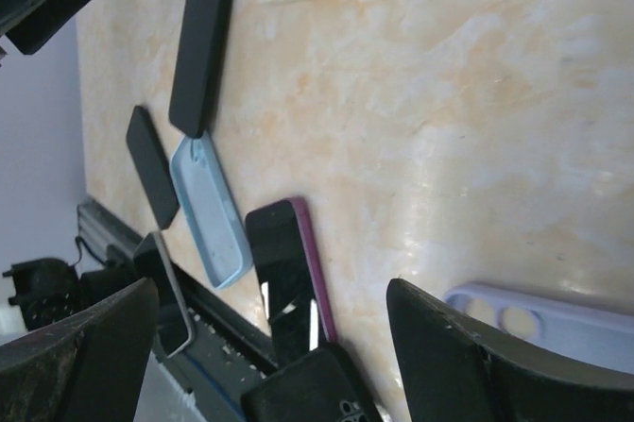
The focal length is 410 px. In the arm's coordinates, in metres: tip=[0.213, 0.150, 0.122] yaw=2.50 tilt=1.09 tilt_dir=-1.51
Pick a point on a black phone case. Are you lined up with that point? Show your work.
Black phone case: at (309, 410)
Spot straight below the gripper: (434, 252)
Offset right in the image ≈ -0.091 m
Offset up in the image ≈ -0.133 m
Image right, in the arm's axes = (cos(yaw), sin(yaw)) = (cos(2.50), sin(2.50)) = (-0.801, 0.598)
Image up, in the arm's axes = (-sin(yaw), cos(yaw)) = (-0.598, -0.801)
Move = offset right × image right + offset up × image up = -0.091 × (-0.801, 0.598) + (-0.133) × (-0.598, -0.801) = (0.152, 0.052) m
Target = tip + move = (0.213, 0.150) + (0.152, 0.052) = (0.365, 0.202) m
Length of the move = √(0.152² + 0.052²) = 0.161 m
Lined up (within 0.02 m)? 0.161 ≥ 0.02, so no
